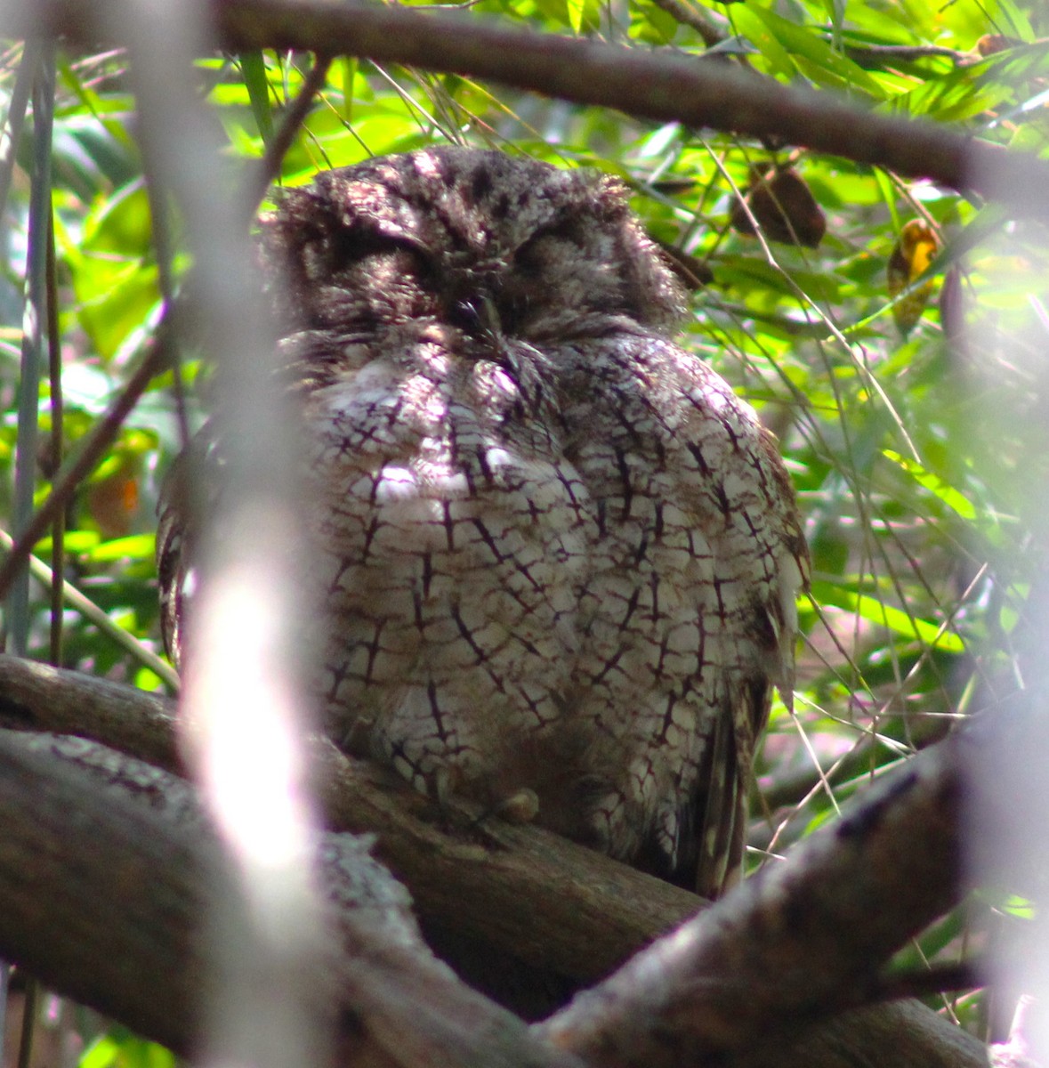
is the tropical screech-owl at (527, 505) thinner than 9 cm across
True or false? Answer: false
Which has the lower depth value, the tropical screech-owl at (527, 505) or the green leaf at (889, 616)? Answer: the tropical screech-owl
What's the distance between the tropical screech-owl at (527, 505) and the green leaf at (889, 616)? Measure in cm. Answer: approximately 16.4 cm
